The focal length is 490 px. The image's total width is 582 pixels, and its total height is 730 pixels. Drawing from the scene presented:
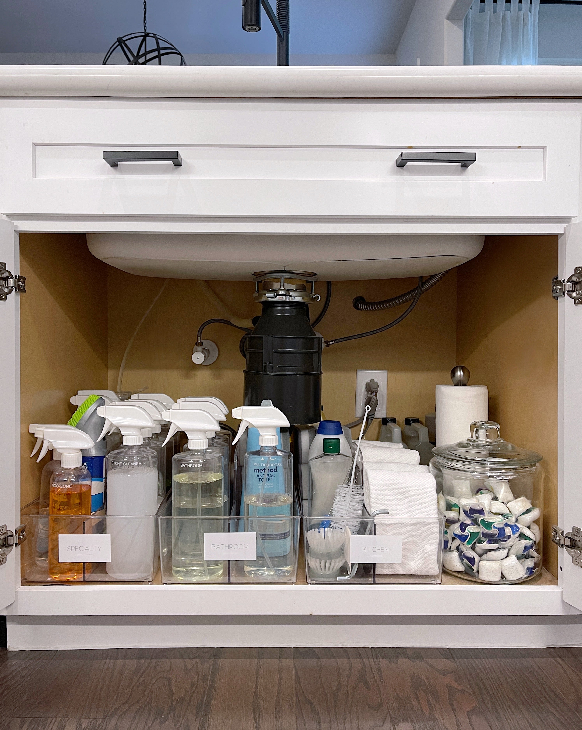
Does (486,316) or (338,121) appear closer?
(338,121)

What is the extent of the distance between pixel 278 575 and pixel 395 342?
2.41 feet

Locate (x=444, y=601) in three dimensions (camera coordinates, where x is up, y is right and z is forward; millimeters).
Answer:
(-346, 225, 724)

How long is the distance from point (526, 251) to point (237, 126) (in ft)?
1.88

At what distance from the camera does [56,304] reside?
3.01 ft

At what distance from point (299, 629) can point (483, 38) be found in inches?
68.9

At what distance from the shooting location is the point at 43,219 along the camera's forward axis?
28.5 inches

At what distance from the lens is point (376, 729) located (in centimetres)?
60

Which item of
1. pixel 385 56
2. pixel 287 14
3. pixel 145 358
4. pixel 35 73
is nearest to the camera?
pixel 35 73

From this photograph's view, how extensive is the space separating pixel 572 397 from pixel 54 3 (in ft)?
8.96

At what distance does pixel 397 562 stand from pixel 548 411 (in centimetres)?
35

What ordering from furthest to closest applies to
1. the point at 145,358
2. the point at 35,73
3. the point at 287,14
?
the point at 145,358, the point at 287,14, the point at 35,73

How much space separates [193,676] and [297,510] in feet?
0.90

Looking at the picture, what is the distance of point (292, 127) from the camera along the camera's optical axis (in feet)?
2.35

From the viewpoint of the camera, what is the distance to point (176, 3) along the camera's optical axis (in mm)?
2248

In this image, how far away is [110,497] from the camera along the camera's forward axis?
760 mm

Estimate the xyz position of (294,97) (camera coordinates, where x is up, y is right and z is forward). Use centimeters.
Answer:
(39, 1, 72)

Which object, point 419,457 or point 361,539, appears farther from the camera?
point 419,457

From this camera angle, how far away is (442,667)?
0.71 meters

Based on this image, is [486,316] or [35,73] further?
[486,316]

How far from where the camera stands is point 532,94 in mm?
712

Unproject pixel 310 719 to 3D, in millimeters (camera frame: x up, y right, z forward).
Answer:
(-441, 25, 614)

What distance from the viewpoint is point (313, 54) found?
264 cm
